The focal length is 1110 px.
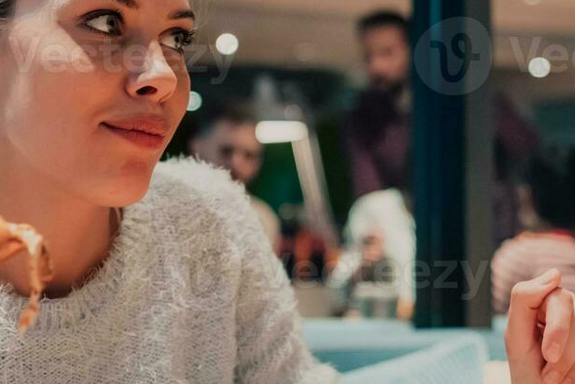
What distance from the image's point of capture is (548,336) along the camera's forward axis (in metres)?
1.22

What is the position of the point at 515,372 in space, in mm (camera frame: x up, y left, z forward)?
(-202, -257, 1288)

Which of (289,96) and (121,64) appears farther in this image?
(289,96)

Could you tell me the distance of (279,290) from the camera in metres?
1.63

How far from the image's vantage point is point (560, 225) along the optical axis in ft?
12.3

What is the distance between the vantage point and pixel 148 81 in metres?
1.24

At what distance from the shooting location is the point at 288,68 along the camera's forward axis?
40.1 ft

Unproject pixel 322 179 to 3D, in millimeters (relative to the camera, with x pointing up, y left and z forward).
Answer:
(139, -384, 12192)

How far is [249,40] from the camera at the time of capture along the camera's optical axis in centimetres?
1099

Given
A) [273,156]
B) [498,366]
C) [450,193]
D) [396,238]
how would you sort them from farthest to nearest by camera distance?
[273,156]
[396,238]
[450,193]
[498,366]

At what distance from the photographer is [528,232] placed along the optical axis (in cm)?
406

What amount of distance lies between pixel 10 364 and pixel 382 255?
3.49m

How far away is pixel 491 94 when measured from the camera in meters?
2.75

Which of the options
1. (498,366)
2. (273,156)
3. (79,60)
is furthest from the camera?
(273,156)

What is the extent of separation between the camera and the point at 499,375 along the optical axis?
2.05 metres

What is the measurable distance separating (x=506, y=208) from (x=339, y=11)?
5575 millimetres

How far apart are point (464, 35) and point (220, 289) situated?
1.33m

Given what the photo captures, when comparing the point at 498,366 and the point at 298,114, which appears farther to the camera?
the point at 298,114

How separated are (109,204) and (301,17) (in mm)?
9023

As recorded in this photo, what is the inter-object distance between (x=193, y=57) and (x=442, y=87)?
1149mm

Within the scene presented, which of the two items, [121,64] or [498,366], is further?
[498,366]

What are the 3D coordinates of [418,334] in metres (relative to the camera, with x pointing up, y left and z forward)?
(-0.31, -0.29, 2.52)

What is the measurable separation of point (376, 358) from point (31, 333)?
1.13m
